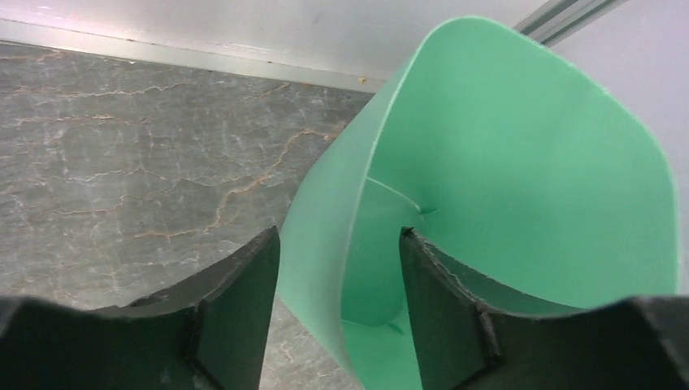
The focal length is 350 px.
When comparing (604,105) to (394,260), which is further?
(394,260)

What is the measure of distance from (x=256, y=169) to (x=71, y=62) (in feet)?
0.674

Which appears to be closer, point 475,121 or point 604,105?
point 604,105

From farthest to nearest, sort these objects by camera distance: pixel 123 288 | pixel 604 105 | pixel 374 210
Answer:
pixel 374 210
pixel 123 288
pixel 604 105

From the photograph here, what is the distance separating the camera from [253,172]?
390mm

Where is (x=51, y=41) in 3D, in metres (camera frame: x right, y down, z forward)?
(-0.285, -0.151, 0.341)

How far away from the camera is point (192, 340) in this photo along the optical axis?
0.208 ft

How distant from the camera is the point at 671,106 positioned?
0.265 meters

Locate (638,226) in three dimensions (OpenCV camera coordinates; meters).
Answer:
(0.200, 0.020, 0.235)

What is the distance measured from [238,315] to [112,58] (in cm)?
38.2

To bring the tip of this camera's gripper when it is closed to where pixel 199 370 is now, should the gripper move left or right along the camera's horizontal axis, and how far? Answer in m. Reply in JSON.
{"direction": "left", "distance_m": 0.026}

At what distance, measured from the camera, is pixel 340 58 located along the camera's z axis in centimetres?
42.7

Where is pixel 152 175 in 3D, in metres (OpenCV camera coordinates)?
(-0.193, -0.021, 0.354)

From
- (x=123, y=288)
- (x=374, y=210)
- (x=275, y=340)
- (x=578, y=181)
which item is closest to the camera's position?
(x=578, y=181)

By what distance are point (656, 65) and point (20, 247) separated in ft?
1.819

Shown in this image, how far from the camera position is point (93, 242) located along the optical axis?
0.328 metres

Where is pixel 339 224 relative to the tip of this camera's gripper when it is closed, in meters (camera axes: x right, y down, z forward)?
(0.000, -0.004, 0.014)

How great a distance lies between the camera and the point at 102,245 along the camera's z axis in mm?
330

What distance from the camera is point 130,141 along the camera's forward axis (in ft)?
1.154

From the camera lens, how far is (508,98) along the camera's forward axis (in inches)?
9.92

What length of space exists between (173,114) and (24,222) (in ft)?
0.536

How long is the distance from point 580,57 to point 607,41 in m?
0.024

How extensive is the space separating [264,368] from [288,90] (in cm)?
31.1

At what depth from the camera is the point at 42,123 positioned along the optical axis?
328mm

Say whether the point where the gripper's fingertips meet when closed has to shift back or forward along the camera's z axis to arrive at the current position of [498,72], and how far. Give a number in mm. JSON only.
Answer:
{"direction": "forward", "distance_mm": 83}

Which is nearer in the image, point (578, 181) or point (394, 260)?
point (578, 181)

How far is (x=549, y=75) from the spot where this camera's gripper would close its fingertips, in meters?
0.178
